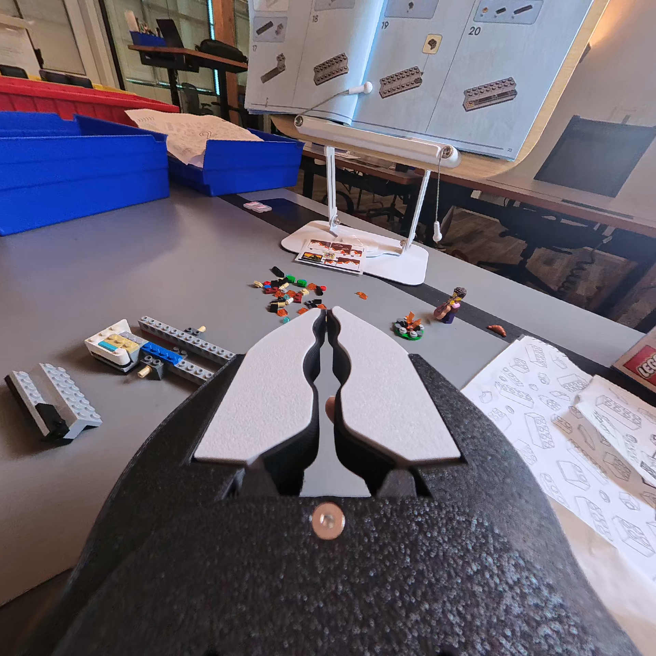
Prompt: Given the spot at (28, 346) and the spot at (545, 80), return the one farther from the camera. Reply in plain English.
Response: Between the spot at (28, 346) and the spot at (545, 80), the one lying at greater depth is the spot at (545, 80).

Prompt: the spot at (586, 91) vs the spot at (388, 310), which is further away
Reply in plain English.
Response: Of the pair the spot at (586, 91) and the spot at (388, 310), the one farther out is the spot at (586, 91).

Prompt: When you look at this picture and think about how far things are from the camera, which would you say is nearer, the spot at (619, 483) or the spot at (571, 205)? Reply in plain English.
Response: Between the spot at (619, 483) and the spot at (571, 205), the one that comes first in depth is the spot at (619, 483).

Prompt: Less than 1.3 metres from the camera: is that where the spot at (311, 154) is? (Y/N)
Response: N

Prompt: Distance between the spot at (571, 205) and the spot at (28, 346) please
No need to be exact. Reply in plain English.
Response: Measured point to point, the spot at (571, 205) and the spot at (28, 346) are 1.66 metres apart.

